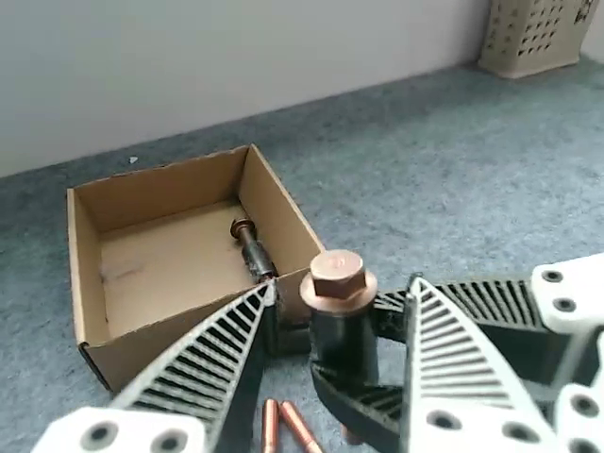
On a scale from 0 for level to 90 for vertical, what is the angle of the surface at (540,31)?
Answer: 89 degrees.
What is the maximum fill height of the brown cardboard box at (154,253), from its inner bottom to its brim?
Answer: 2 inches.
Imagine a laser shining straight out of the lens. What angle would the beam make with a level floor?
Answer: 42 degrees.
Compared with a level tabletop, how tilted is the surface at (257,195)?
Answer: 70 degrees.
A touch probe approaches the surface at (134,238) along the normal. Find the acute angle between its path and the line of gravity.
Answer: 1 degree.
